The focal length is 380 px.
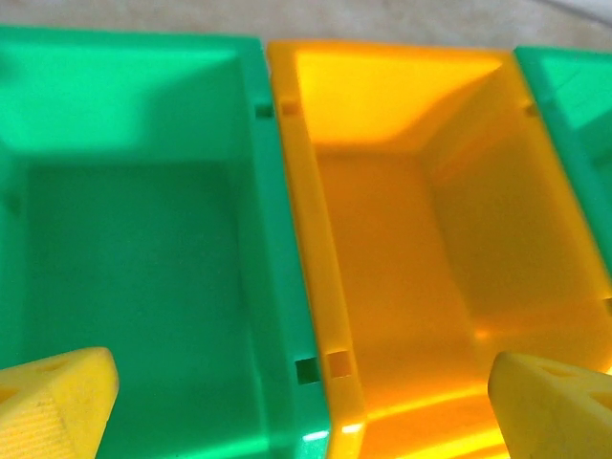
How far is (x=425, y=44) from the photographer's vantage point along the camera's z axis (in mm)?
280

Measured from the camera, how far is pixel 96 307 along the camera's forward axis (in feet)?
0.566

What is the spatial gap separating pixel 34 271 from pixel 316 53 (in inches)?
6.23

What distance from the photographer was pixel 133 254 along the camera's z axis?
0.183 metres

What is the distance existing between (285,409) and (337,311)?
36 millimetres

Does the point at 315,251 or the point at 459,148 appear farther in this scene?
the point at 459,148

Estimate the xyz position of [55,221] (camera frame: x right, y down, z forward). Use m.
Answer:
(-0.118, -0.005, 0.180)

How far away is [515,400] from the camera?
8.4cm

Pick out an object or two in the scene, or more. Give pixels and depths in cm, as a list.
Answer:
- green bin [124, 259]: 18.2 cm

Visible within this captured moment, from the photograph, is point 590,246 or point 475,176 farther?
point 475,176

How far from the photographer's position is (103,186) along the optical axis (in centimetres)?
19.1

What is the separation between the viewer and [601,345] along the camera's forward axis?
0.474 feet

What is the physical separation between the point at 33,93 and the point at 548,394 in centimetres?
18.8

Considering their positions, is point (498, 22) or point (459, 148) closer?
point (459, 148)

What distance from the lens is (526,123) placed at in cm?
16.8

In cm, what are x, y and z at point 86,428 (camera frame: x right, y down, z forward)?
(-4.7, 4.4, 8.3)

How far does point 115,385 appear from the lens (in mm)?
95

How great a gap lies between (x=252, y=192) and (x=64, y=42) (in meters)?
0.082
